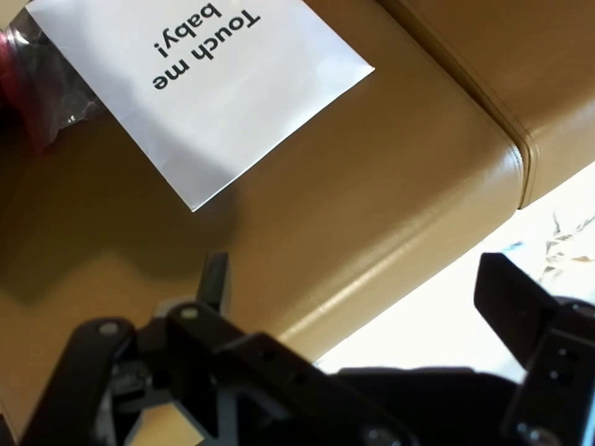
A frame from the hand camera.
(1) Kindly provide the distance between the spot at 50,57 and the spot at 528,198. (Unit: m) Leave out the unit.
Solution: 0.556
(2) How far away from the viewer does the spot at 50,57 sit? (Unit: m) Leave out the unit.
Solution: 0.508
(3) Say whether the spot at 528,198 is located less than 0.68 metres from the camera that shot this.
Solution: Yes
